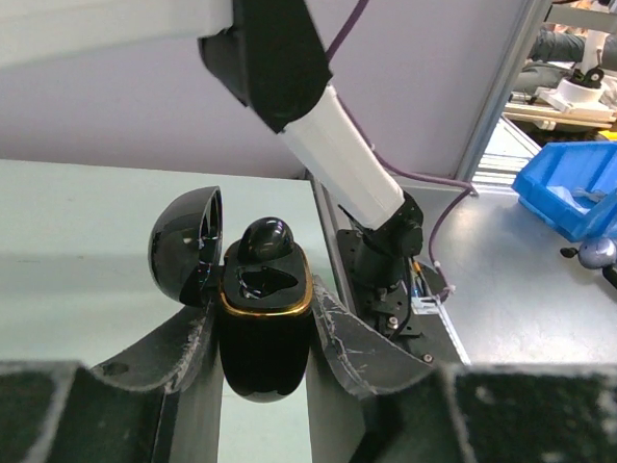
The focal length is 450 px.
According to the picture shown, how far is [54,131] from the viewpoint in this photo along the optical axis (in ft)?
2.398

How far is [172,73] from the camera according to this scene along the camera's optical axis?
0.706 metres

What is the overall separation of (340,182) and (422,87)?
46.5cm

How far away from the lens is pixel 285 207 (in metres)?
0.717

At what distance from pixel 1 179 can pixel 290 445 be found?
2.511 feet

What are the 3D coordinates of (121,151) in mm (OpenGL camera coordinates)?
(-334, 143, -771)

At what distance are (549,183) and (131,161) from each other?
0.767 meters

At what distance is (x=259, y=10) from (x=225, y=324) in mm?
220

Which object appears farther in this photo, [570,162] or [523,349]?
[570,162]

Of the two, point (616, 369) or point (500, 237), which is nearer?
point (616, 369)

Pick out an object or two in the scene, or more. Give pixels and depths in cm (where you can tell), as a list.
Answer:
- black charging case (264, 320): 10.4 cm
- blue bin (606, 185)
- dark seated earbud (265, 238): 12.6 cm

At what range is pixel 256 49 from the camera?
270 mm

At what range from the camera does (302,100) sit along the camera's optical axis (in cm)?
30.9

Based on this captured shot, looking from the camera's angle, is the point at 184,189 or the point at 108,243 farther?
the point at 184,189

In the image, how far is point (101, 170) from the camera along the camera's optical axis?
28.04 inches

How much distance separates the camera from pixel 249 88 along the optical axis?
0.283 m

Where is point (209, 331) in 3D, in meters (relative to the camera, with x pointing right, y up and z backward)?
(-0.022, -0.022, -0.098)

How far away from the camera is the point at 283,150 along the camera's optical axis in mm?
816
